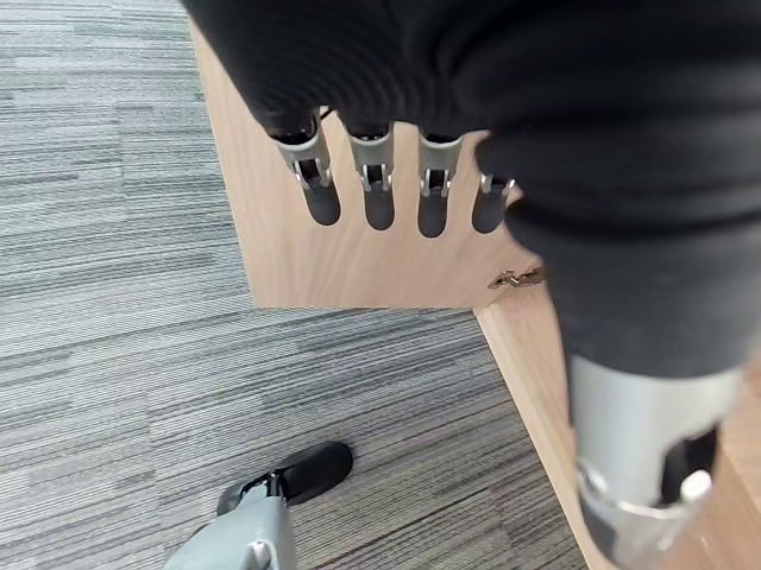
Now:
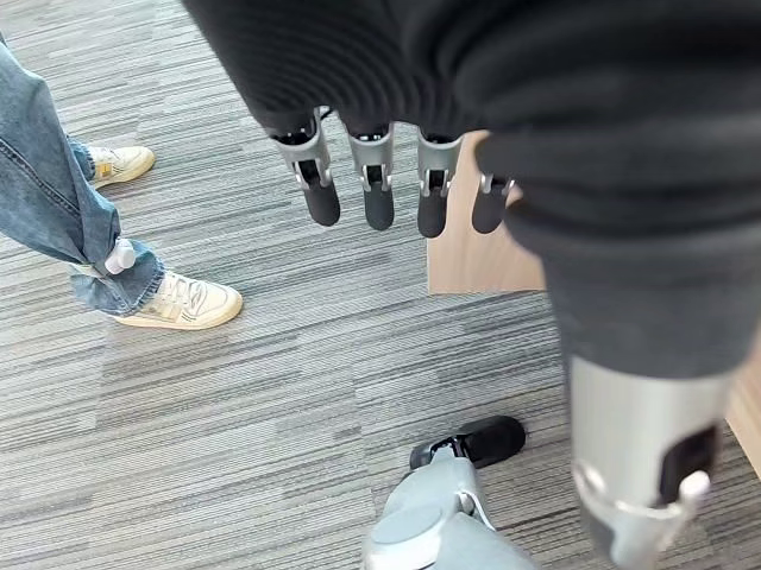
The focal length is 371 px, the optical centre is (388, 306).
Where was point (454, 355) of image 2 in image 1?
[285, 377]
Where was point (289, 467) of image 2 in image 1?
[47, 530]
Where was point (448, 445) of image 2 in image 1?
[263, 483]
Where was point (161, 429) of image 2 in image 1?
out of view
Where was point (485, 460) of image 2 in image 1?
[305, 494]
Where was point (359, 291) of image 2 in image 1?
[167, 298]
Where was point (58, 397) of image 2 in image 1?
out of view
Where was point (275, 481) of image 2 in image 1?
[24, 550]
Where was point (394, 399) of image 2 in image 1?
[203, 433]
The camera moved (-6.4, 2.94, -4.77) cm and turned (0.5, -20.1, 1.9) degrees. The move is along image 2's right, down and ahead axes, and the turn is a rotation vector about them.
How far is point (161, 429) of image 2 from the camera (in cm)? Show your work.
Match in image 1: out of view, so can't triangulate
Depth by eye ≈ 61.6 cm
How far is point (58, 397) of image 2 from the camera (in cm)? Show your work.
Match in image 1: out of view, so can't triangulate
Depth by eye ≈ 65.0 cm
